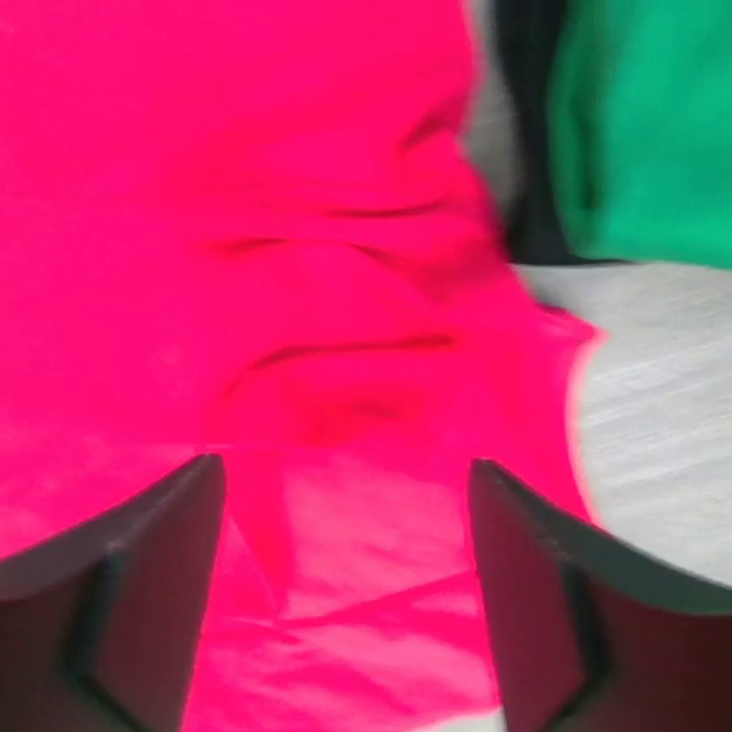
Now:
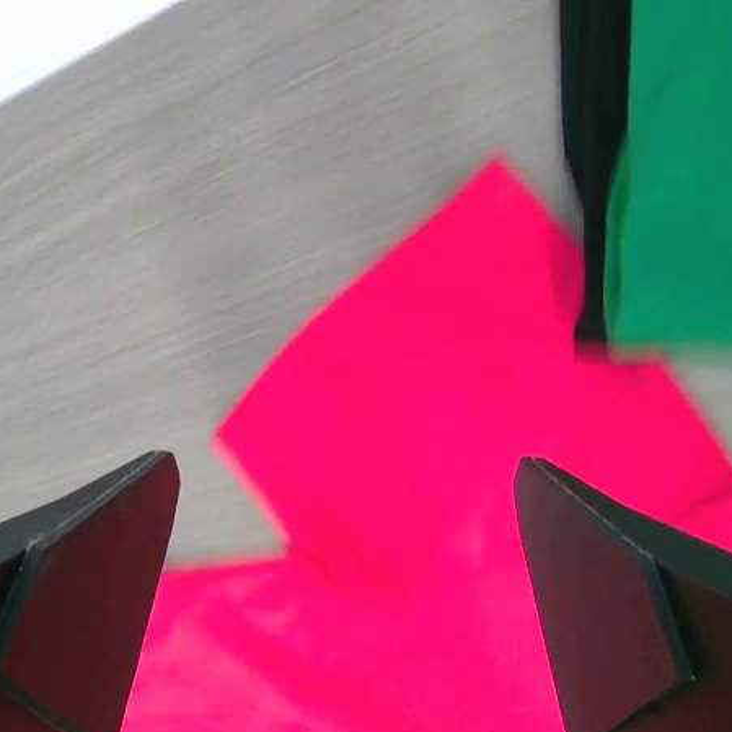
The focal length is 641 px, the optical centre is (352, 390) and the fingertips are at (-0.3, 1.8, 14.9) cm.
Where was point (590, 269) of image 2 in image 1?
[535, 168]
